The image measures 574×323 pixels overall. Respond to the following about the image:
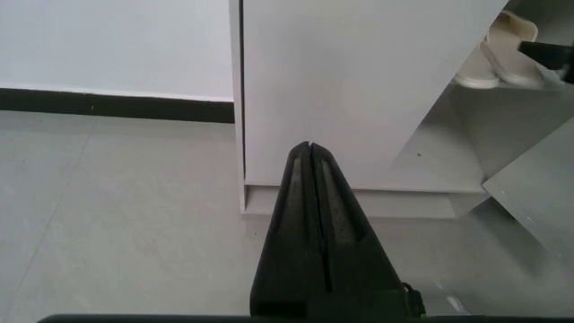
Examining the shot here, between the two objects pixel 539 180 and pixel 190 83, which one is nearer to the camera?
pixel 539 180

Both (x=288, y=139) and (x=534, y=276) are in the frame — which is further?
(x=534, y=276)

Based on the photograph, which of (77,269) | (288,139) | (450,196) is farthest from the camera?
(450,196)

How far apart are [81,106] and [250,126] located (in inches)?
17.65

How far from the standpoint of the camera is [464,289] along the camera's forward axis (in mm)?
518

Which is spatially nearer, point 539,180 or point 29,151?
point 539,180

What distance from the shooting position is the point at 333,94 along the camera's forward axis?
307 mm

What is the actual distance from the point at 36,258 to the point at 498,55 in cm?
72.6

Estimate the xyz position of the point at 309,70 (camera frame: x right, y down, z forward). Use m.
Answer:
(0.025, -0.090, 0.282)

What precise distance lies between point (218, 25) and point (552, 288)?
2.490 ft

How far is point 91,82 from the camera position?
55.5cm

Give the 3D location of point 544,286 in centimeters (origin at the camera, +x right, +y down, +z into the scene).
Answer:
(48.4, 22.9, 53.5)

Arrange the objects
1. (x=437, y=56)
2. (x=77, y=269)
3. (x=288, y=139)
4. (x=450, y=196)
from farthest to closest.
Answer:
(x=450, y=196) → (x=77, y=269) → (x=288, y=139) → (x=437, y=56)

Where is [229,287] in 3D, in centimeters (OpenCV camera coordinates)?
(-8.9, 20.0, 47.1)

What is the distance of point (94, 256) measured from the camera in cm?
47.2

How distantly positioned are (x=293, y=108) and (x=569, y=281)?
2.101 feet

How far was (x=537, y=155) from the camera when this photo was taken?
39.5 centimetres

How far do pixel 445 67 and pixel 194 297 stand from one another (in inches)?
18.05

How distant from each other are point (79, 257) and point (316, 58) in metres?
0.480

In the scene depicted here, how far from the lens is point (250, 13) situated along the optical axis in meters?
0.236

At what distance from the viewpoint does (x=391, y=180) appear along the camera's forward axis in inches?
18.66

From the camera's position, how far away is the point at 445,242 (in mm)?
560

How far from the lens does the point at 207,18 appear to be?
46.5 cm
